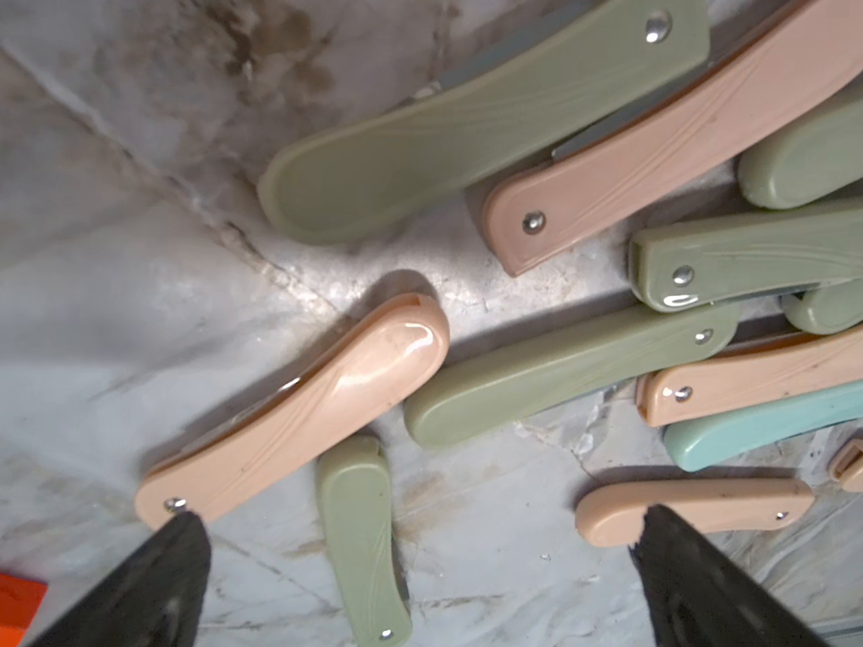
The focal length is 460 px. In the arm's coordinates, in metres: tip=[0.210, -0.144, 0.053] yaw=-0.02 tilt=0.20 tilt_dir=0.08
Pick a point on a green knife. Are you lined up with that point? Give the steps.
Green knife: pixel (363, 548)
Where the gripper would land: (398, 410)
Error right in the image ≈ -0.012 m
Error up in the image ≈ -0.051 m
Image right, in the arm's axes = (cos(yaw), sin(yaw)) = (cos(-0.02), sin(-0.02)) = (1.000, -0.020)
Image up, in the arm's axes = (-sin(yaw), cos(yaw)) = (0.020, 1.000)
Move = error right × image right + error up × image up = -0.012 × (1.000, -0.020) + (-0.051) × (0.020, 1.000) = (-0.013, -0.051) m
Target = tip + move = (0.210, -0.144) + (-0.013, -0.051) = (0.197, -0.195) m
Distance to move = √((-0.013)² + (-0.051)²) = 0.053 m
Lined up (within 0.02 m)? 0.053 ≥ 0.02, so no
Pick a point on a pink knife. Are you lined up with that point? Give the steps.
Pink knife: pixel (292, 406)
Where the gripper would land: (398, 410)
Error right in the image ≈ -0.027 m
Error up in the image ≈ 0.006 m
Image right, in the arm's axes = (cos(yaw), sin(yaw)) = (cos(-0.02), sin(-0.02)) = (1.000, -0.020)
Image up, in the arm's axes = (-sin(yaw), cos(yaw)) = (0.020, 1.000)
Move = error right × image right + error up × image up = -0.027 × (1.000, -0.020) + 0.006 × (0.020, 1.000) = (-0.027, 0.007) m
Target = tip + move = (0.210, -0.144) + (-0.027, 0.007) = (0.183, -0.137) m
Distance to move = √((-0.027)² + 0.007²) = 0.028 m
Lined up (within 0.02 m)? 0.028 ≥ 0.02, so no
